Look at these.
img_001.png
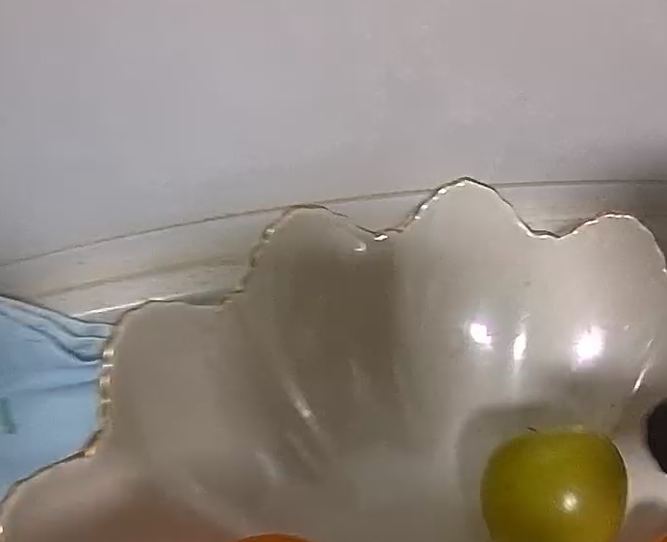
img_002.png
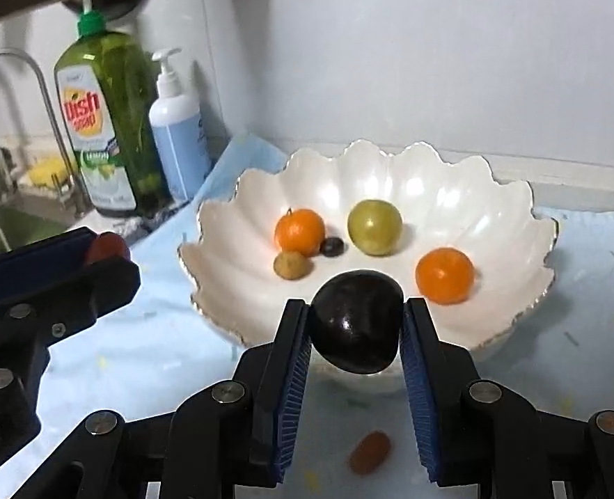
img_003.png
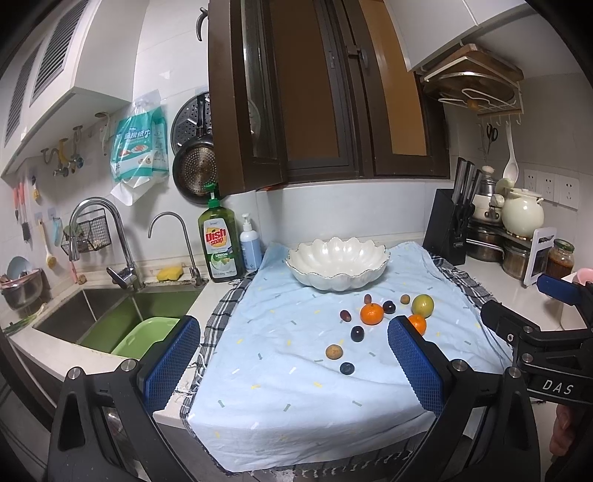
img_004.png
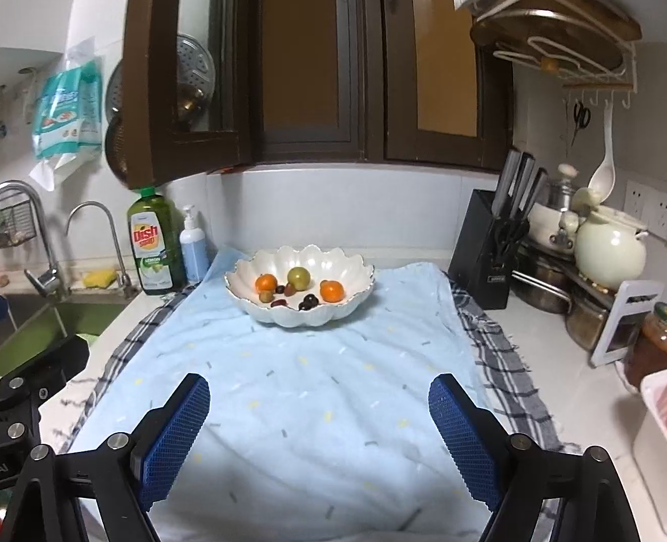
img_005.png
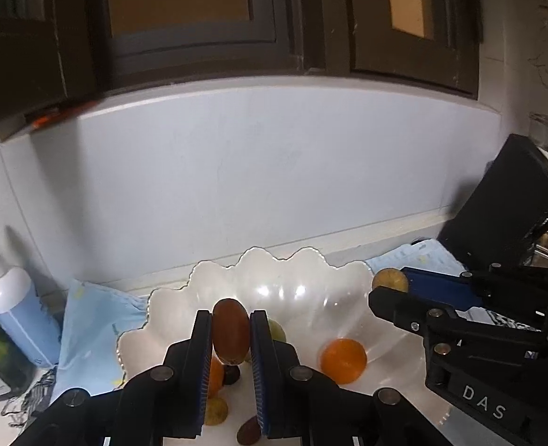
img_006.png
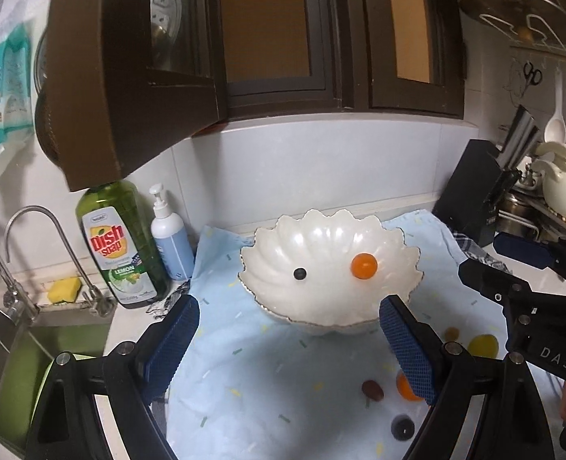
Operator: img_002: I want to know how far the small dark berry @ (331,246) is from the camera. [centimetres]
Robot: approximately 38.5 centimeters
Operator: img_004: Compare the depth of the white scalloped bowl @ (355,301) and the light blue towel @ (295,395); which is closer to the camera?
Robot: the light blue towel
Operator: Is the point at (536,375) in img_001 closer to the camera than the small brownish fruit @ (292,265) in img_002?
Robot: yep
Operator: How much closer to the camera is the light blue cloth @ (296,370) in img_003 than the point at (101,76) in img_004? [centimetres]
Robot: 18.9 centimeters
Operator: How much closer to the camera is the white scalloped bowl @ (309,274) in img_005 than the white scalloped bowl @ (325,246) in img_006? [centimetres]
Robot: 15.5 centimeters
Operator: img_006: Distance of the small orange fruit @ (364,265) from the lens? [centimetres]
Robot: approximately 39.2 centimeters
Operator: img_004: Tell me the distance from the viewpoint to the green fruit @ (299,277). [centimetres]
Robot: approximately 62.9 centimeters
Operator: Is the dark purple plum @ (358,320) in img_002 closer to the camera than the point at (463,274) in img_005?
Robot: yep
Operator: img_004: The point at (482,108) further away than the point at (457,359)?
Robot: yep
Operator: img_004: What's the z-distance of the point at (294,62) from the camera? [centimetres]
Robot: approximately 68.9 centimeters
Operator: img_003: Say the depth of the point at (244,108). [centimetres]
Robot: approximately 41.5 centimeters
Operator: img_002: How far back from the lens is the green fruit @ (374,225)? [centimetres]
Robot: approximately 35.8 centimeters
